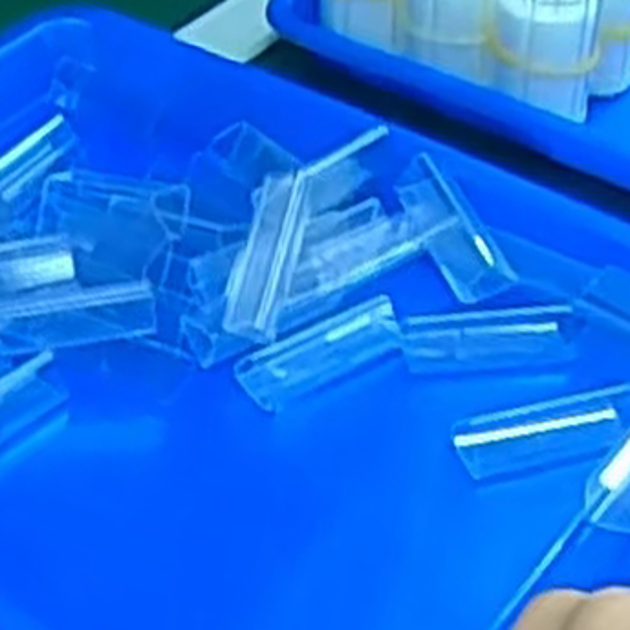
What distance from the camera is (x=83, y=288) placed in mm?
461

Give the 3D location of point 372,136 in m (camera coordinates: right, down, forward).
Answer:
(0.020, -0.063, 0.508)

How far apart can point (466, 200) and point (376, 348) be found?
66 millimetres

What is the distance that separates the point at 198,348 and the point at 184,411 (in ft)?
0.07

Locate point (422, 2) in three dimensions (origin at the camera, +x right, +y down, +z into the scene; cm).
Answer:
(4.1, -12.1, 55.7)

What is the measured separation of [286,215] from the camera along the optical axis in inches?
19.26

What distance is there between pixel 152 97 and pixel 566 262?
18.1cm

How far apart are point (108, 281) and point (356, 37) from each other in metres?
0.17

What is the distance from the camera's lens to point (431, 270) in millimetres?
490

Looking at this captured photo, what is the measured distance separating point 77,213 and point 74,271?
0.05 metres

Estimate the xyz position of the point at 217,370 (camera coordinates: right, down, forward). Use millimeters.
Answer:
(-32, 18, 461)

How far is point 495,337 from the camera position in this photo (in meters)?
0.47

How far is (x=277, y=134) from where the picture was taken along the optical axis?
0.52 m

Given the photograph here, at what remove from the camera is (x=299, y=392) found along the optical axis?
463mm

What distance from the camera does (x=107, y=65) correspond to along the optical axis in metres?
0.57

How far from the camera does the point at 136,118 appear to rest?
56.1 centimetres

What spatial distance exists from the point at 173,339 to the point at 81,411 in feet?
0.12

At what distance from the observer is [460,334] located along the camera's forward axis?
1.555 ft
